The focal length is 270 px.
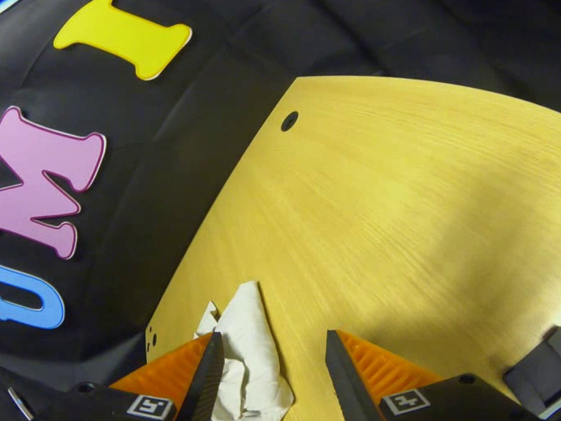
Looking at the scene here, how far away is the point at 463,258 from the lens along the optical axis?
16.4 cm

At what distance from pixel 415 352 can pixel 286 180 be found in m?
0.351

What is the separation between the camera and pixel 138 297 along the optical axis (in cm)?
67.4

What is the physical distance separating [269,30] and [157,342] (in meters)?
1.055

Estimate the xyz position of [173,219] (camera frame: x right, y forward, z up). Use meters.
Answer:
(-0.274, 0.627, -0.023)

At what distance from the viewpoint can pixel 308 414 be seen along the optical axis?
0.644 ft

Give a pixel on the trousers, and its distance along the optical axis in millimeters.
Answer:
[249,363], 261 millimeters

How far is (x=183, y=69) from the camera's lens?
46.5 cm

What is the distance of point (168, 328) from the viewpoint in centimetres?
61.7

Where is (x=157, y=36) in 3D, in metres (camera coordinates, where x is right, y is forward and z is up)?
(-0.251, 0.391, 0.432)

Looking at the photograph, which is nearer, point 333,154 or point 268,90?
point 333,154

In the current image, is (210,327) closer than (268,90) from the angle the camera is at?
Yes

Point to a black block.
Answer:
[545, 370]

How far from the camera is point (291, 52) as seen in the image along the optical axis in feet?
1.802

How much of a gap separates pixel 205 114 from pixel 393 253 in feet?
1.695

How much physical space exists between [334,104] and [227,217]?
352mm

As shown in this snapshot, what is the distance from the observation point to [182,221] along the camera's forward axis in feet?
2.113

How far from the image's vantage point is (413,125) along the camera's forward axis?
0.257m

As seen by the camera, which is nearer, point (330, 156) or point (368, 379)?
point (368, 379)
